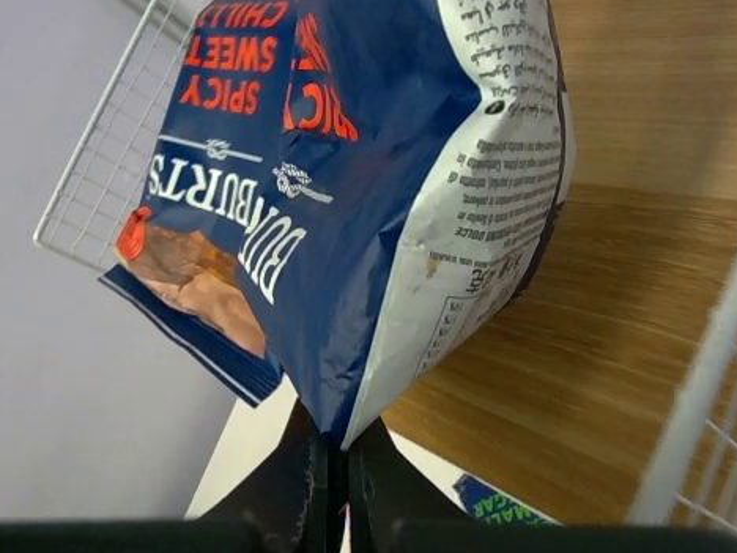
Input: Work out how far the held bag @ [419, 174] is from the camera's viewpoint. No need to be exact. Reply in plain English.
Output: The held bag @ [419, 174] sits 10 cm from the camera.
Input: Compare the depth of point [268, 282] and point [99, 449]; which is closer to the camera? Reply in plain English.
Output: Weighing point [268, 282] against point [99, 449] for camera distance, the nearer is point [268, 282].
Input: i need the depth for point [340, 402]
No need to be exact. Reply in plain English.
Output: The depth of point [340, 402] is 11 cm.
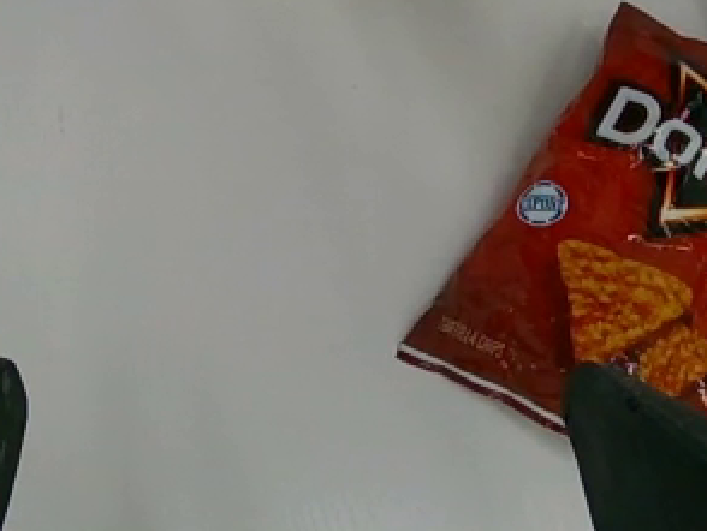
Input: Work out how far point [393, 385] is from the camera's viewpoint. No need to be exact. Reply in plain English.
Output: Point [393, 385] sits 43 cm from the camera.
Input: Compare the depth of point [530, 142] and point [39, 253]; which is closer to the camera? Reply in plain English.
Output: Weighing point [530, 142] against point [39, 253] for camera distance, the nearer is point [39, 253].
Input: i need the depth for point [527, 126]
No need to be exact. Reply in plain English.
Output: The depth of point [527, 126] is 50 cm.
